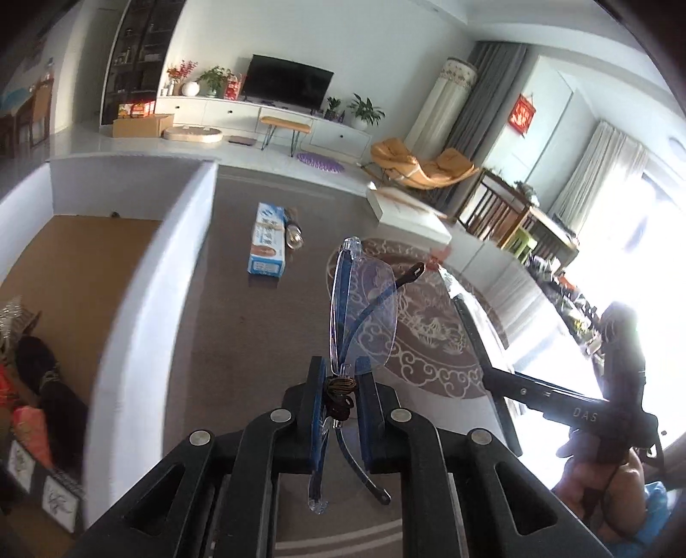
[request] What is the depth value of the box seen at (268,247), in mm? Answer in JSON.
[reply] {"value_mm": 306}
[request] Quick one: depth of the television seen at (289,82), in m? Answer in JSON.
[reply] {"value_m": 2.001}
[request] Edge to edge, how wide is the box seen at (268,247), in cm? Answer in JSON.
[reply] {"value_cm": 4.2}
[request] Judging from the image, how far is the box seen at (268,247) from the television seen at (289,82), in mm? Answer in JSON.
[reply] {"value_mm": 2755}
